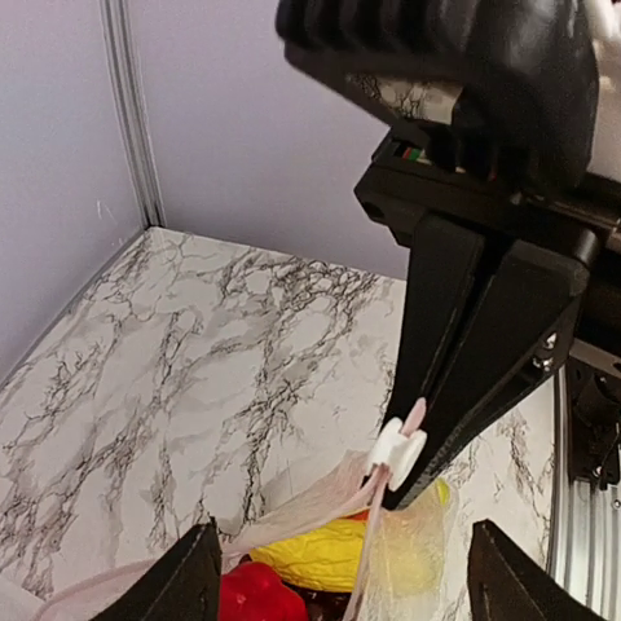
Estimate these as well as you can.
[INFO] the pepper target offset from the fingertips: Left: 5 centimeters, down: 13 centimeters and forward: 6 centimeters.
